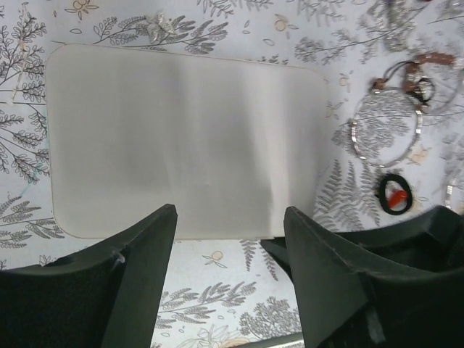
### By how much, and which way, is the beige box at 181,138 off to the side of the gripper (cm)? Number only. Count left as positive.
+2.5

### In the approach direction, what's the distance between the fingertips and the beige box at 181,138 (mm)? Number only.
37

